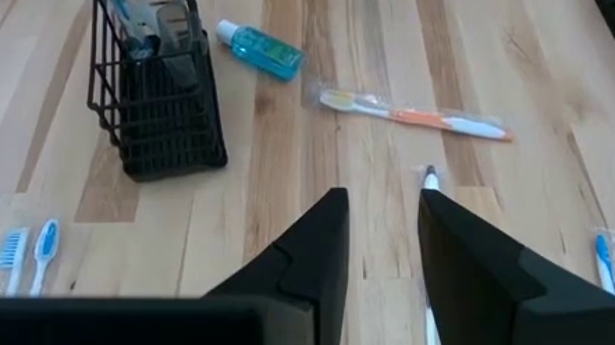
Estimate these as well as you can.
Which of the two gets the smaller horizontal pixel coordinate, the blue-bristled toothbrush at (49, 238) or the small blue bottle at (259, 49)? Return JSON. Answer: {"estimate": "the blue-bristled toothbrush"}
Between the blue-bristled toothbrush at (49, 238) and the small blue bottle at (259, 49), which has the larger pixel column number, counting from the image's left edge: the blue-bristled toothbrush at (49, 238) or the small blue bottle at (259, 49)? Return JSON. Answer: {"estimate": "the small blue bottle"}
